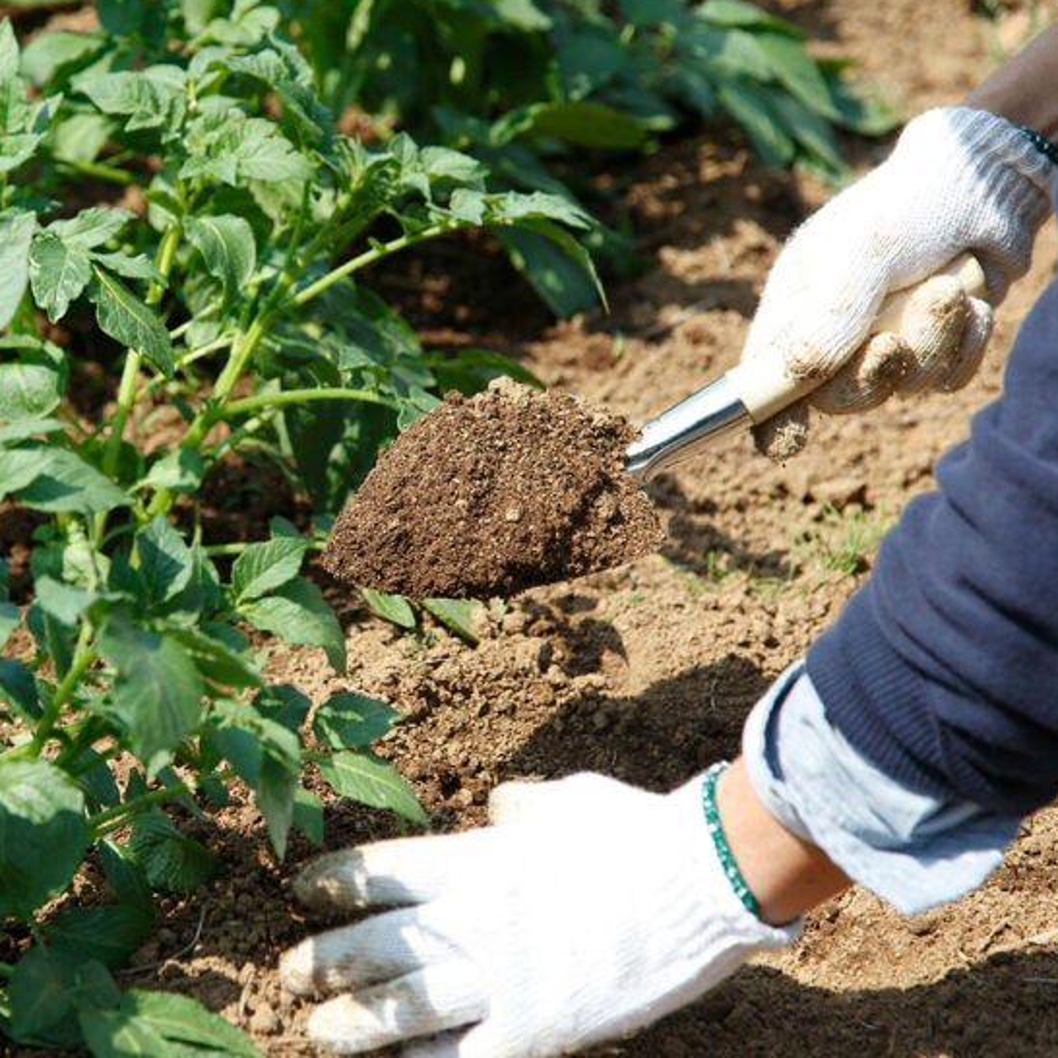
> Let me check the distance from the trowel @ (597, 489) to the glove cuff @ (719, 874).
188 mm or so.
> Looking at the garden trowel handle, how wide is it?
Best guess: 27 mm.
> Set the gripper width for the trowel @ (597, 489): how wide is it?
Probably around 76 mm.
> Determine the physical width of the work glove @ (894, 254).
It measures about 98 mm.
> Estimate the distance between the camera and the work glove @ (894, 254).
1051 mm, roughly.
